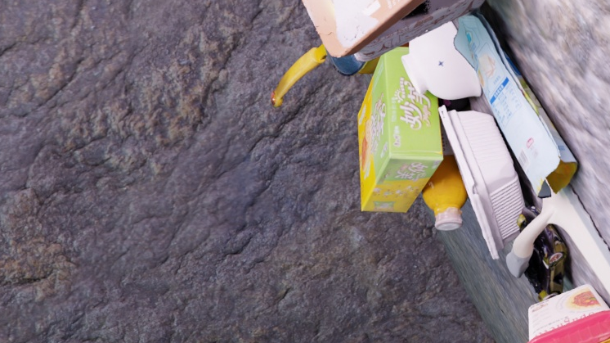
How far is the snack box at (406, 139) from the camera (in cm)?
100.8
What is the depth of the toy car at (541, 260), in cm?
87.5
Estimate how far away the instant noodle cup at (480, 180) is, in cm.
89.3
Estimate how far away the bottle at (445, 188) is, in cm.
103.3
